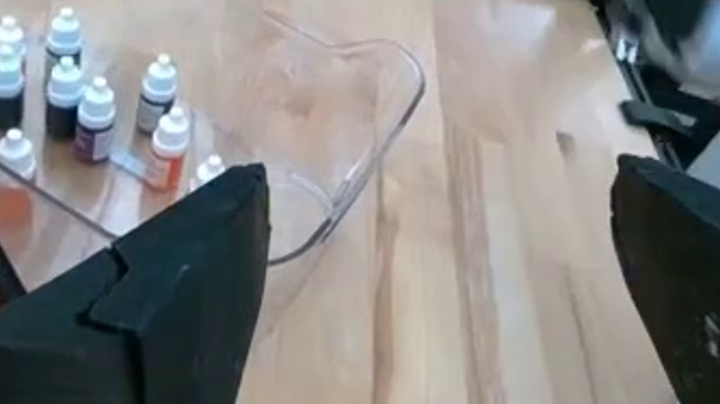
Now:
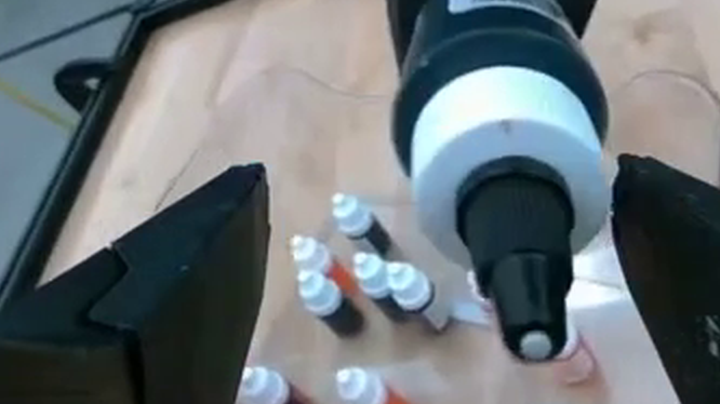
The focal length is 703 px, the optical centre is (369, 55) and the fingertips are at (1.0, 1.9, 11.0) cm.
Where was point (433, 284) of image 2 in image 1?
[116, 118]
